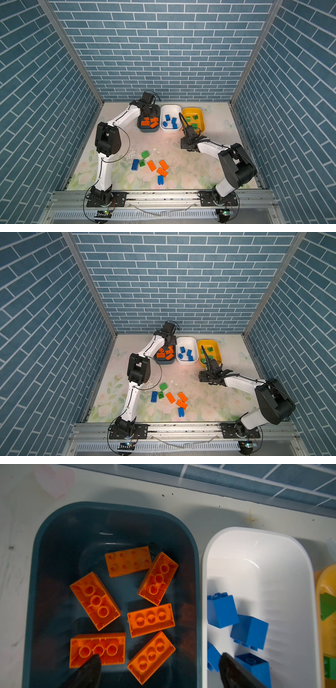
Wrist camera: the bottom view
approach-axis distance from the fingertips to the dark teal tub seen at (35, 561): 0.050 meters
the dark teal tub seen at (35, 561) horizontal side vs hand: left
